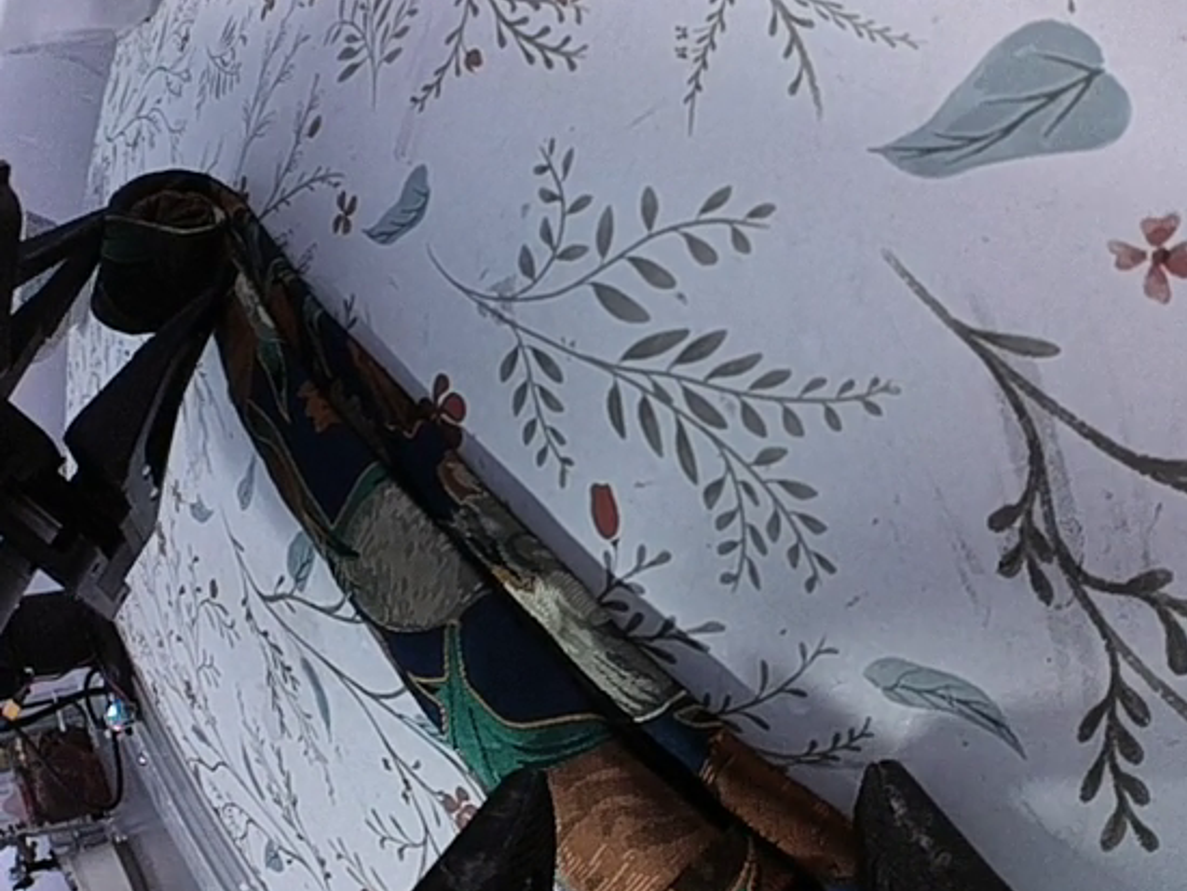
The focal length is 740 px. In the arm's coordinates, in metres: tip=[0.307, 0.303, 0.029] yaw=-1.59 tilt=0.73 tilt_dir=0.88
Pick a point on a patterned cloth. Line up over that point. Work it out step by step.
Patterned cloth: pixel (687, 838)
Going straight down, the gripper lands at: (748, 761)
Gap right in the picture ≈ -0.007 m
Gap up in the picture ≈ -0.013 m
Picture right, in the arm's axes = (cos(yaw), sin(yaw)) = (cos(-1.59), sin(-1.59)) = (-0.019, -1.000)
Picture up, in the arm's axes = (-sin(yaw), cos(yaw)) = (1.000, -0.019)
Move = gap right · picture right + gap up · picture up = -0.007 · (-0.019, -1.000) + (-0.013) · (1.000, -0.019) = (-0.013, 0.007) m
Target = tip + move = (0.307, 0.303) + (-0.013, 0.007) = (0.294, 0.310) m
Distance to move = √((-0.013)² + 0.007²) = 0.015 m
Already lined up (within 0.02 m)? 0.015 < 0.02, so yes
